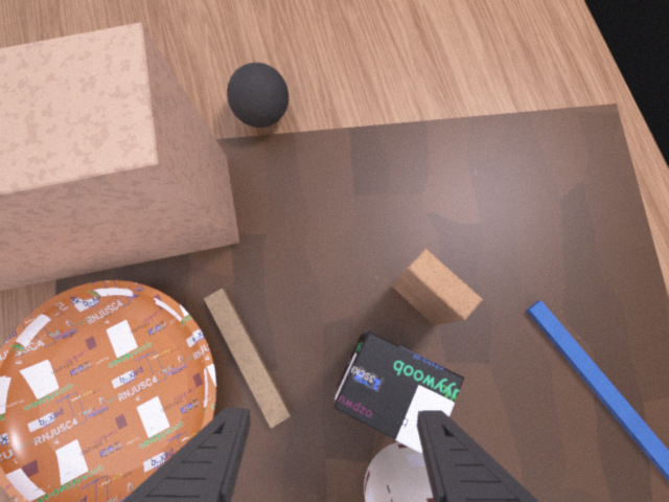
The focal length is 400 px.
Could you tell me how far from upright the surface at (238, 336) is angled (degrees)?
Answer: 89
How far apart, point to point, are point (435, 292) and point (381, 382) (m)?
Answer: 0.056
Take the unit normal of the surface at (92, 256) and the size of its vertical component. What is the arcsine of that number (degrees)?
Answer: 0
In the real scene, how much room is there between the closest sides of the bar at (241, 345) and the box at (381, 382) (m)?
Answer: 0.034
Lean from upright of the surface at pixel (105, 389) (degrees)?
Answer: 90
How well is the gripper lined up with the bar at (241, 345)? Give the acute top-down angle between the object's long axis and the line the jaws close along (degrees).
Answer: 59
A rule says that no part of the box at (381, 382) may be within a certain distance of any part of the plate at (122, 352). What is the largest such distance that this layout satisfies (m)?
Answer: 0.072
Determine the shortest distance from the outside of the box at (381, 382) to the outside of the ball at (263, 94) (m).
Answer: 0.157
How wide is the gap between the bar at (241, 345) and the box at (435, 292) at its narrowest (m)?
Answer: 0.098
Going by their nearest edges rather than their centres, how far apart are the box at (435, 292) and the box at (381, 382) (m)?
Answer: 0.026
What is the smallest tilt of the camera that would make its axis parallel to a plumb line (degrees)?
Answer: 13
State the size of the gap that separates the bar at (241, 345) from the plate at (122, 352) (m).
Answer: 0.012
